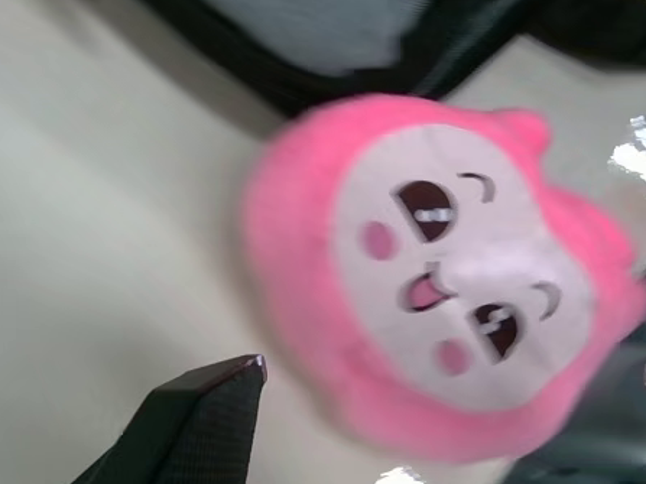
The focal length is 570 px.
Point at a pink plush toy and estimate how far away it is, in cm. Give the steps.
Position in the image: (450, 291)
Endpoints: (325, 107), (555, 431)
Size in the image = sqrt((555 - 325)^2 + (431 - 107)^2) = 397 px
Physical size: about 10.9 cm
Distance = focal length * physical size / size in the image = 570 * 10.9 / 397 = 15.6 cm
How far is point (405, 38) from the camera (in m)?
0.178
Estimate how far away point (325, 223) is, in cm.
14.5
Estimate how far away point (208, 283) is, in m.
0.149
